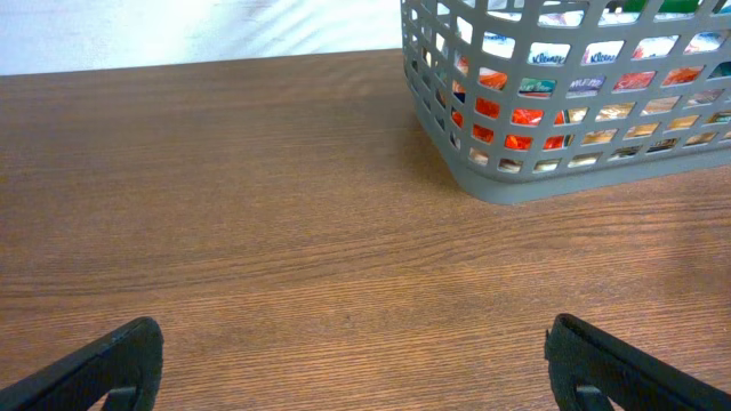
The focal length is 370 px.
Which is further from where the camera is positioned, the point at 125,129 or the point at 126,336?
the point at 125,129

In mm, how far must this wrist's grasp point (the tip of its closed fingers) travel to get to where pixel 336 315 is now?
167

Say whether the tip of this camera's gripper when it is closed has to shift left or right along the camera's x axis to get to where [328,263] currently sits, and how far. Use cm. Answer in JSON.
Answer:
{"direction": "left", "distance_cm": 2.8}

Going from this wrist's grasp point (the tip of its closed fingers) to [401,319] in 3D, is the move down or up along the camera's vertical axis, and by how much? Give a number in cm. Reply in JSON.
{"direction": "down", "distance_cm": 4.4}

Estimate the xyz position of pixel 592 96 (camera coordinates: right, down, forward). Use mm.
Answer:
(156, -75, 253)

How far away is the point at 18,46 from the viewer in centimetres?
51.4

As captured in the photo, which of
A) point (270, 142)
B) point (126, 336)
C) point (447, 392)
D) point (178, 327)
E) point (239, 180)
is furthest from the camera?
point (270, 142)

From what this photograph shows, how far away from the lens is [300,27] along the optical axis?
1.804 ft

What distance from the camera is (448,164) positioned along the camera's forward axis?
14.38 inches

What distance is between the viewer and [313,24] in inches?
21.64

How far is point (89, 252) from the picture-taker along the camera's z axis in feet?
0.973

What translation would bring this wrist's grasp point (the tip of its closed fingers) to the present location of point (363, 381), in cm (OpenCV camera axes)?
(-0.1, 7.3, 12.8)

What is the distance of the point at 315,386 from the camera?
0.222m

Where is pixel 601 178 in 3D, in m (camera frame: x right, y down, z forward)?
(0.213, -0.025, 0.334)

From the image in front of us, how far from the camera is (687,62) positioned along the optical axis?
247 millimetres

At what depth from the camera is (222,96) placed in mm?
481

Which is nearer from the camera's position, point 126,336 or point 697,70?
point 126,336

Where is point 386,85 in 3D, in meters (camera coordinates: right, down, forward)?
(0.027, -0.162, 0.497)

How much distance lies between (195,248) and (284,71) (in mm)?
325

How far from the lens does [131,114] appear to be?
1.477ft

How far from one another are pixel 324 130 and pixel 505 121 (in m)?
0.215

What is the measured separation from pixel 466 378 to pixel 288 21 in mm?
522

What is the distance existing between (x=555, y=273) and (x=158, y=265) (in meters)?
0.305

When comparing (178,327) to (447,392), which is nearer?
(447,392)

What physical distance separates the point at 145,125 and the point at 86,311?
250mm

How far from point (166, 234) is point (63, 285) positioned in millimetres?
77

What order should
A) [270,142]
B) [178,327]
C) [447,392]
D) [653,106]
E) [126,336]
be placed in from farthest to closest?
[270,142] > [653,106] > [178,327] > [447,392] > [126,336]
